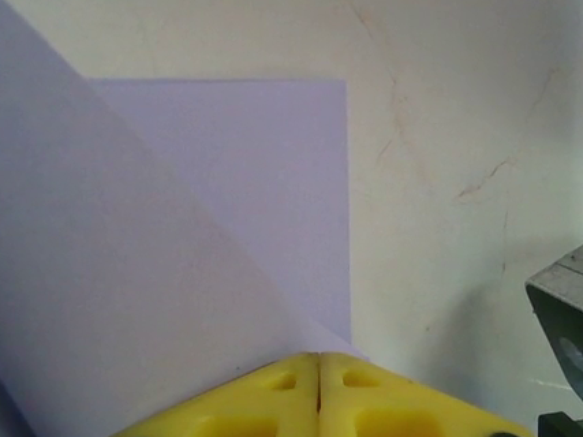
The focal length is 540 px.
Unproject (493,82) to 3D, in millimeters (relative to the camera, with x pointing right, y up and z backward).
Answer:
(61, 41, -156)

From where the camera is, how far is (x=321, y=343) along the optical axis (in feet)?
0.354

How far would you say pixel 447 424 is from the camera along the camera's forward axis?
2.69 inches

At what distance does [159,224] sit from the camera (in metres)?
0.077

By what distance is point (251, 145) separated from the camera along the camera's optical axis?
0.088 metres

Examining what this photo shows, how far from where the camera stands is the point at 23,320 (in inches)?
2.56

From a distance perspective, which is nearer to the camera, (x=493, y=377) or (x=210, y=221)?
(x=210, y=221)

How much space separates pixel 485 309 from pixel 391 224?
0.219 ft

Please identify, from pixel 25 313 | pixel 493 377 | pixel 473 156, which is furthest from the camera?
pixel 493 377

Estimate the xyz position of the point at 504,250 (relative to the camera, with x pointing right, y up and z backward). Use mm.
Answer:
(71, -11, -176)

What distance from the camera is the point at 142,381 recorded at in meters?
0.078

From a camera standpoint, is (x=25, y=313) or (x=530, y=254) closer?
(x=25, y=313)

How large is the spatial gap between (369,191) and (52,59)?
0.229 ft

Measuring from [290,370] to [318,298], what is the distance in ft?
0.078

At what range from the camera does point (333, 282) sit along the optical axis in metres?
0.109

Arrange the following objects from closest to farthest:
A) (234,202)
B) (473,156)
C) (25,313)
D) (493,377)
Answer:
(25,313)
(234,202)
(473,156)
(493,377)

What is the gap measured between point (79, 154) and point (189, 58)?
22 millimetres

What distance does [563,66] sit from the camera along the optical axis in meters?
0.202

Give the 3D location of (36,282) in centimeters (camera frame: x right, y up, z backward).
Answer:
(-3.0, -0.7, -6.6)

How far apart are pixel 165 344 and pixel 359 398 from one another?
29 mm

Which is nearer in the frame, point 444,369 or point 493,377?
point 444,369

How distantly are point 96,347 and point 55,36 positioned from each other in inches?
1.57

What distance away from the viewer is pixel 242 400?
76mm
